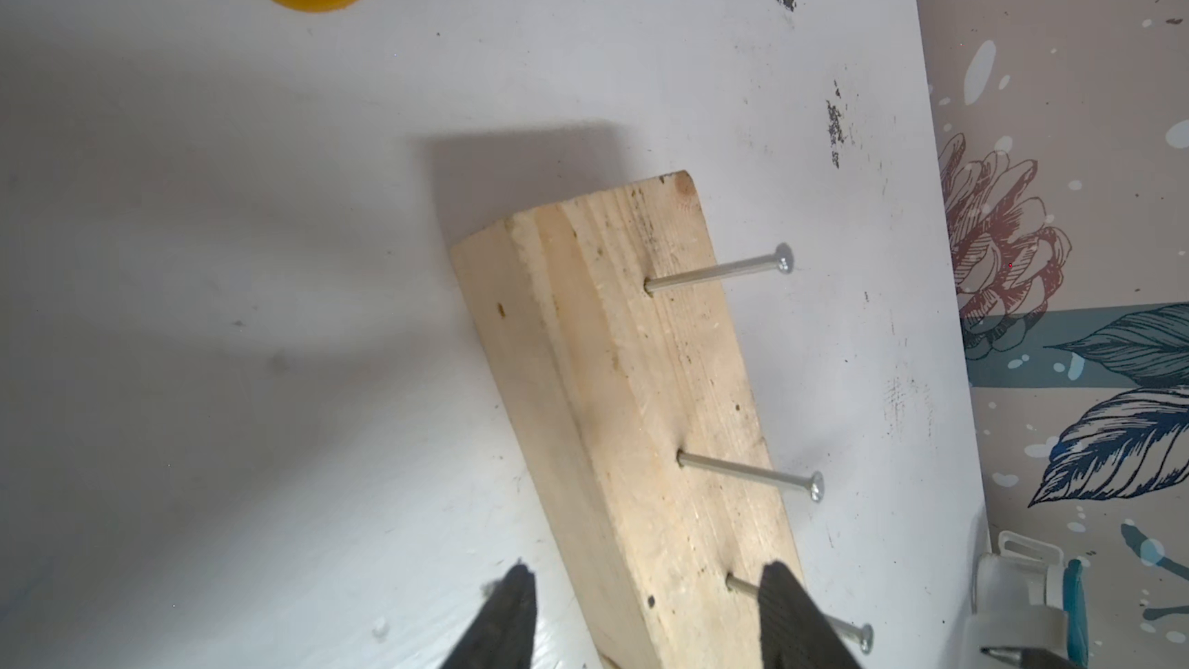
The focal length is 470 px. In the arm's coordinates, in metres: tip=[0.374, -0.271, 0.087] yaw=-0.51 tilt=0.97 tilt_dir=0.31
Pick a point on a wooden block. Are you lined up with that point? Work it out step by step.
Wooden block: pixel (618, 366)
Spot straight below the gripper: (484, 525)
Error right in the picture ≈ 0.018 m
Error up in the picture ≈ 0.046 m
Picture right, in the arm's axes = (cos(yaw), sin(yaw)) = (cos(-0.51), sin(-0.51)) = (0.873, -0.488)
Picture up, in the arm's axes = (-sin(yaw), cos(yaw)) = (0.488, 0.873)
Move = error right × picture right + error up × picture up = 0.018 × (0.873, -0.488) + 0.046 × (0.488, 0.873) = (0.038, 0.031) m
Target = tip + move = (0.374, -0.271) + (0.038, 0.031) = (0.412, -0.240) m
Distance to move = √(0.038² + 0.031²) = 0.049 m
Lined up (within 0.02 m)? 0.049 ≥ 0.02, so no
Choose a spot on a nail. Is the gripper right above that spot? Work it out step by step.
Nail: pixel (691, 280)
Spot straight below the gripper: (484, 525)
Error right in the picture ≈ 0.034 m
Error up in the picture ≈ 0.070 m
Picture right, in the arm's axes = (cos(yaw), sin(yaw)) = (cos(-0.51), sin(-0.51)) = (0.873, -0.488)
Picture up, in the arm's axes = (-sin(yaw), cos(yaw)) = (0.488, 0.873)
Move = error right × picture right + error up × picture up = 0.034 × (0.873, -0.488) + 0.070 × (0.488, 0.873) = (0.064, 0.045) m
Target = tip + move = (0.374, -0.271) + (0.064, 0.045) = (0.438, -0.226) m
Distance to move = √(0.064² + 0.045²) = 0.078 m
Lined up (within 0.02 m)? 0.078 ≥ 0.02, so no
